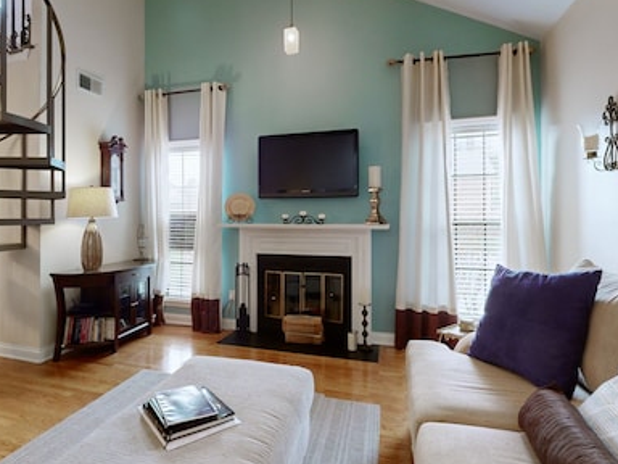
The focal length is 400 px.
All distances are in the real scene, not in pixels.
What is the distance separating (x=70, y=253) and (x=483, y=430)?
3415 millimetres

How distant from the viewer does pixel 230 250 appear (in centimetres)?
418

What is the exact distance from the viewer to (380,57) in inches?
150

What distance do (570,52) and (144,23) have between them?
13.5 feet

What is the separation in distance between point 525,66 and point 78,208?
156 inches

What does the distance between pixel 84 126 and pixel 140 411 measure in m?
3.01

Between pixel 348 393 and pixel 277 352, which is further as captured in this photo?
pixel 277 352

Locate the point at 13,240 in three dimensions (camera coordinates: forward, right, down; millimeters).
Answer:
(3107, -2531, 76)

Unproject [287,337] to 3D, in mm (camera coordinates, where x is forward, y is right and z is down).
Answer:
(3789, -234, 987)

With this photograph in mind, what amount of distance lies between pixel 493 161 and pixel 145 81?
3713 mm

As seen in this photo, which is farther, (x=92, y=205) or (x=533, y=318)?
(x=92, y=205)

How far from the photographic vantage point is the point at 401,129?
377 cm

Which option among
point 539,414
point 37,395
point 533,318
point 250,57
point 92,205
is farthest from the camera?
point 250,57

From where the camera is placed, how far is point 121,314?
347cm

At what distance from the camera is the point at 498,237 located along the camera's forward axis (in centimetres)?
372

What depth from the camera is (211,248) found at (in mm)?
4031

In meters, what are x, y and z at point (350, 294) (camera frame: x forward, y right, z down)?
(3.85, 0.35, 0.58)

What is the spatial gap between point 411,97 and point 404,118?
0.66ft

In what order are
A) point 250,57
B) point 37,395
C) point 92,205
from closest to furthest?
1. point 37,395
2. point 92,205
3. point 250,57

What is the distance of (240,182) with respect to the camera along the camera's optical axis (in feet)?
13.5

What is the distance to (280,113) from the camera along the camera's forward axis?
4.01 m

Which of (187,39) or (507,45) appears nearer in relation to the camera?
(507,45)

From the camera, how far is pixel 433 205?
3.68 meters
